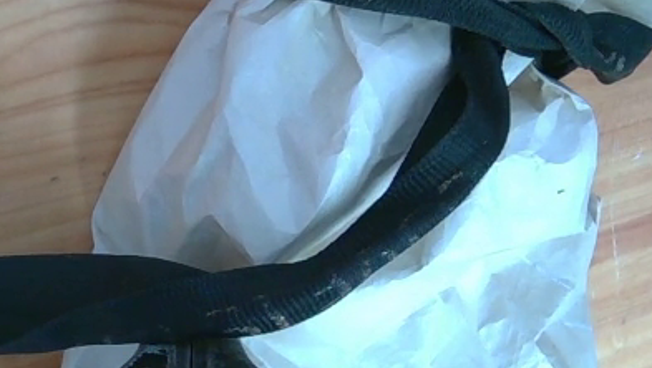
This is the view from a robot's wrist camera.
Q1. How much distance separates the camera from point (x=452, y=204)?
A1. approximately 118mm

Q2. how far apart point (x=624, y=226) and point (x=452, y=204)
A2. approximately 143mm

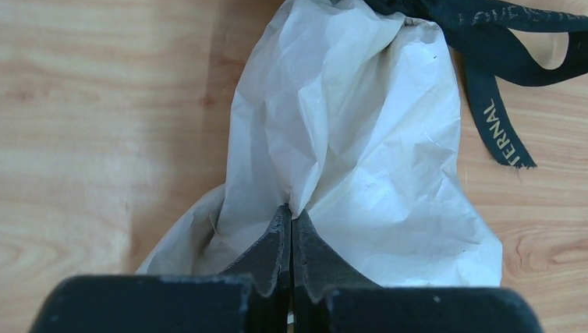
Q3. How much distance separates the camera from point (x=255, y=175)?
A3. approximately 137mm

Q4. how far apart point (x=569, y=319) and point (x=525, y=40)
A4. approximately 255mm

